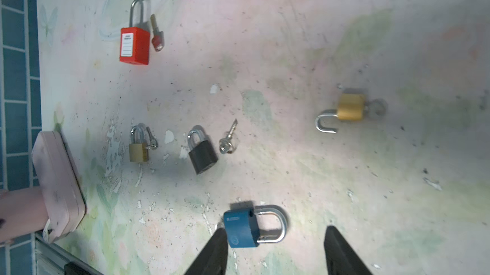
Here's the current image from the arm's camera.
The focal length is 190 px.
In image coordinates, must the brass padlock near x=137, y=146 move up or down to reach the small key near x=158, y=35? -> Up.
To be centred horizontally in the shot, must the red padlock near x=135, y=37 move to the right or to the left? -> Right.
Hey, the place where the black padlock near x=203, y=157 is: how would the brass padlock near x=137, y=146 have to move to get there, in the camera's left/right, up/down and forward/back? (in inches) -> 4.8 inches to the right / 0.3 inches down / 2.4 inches back.
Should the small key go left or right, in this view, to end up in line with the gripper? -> Right.
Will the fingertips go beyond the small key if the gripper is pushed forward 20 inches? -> Yes.
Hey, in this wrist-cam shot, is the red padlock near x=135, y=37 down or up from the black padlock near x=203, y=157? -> Up.
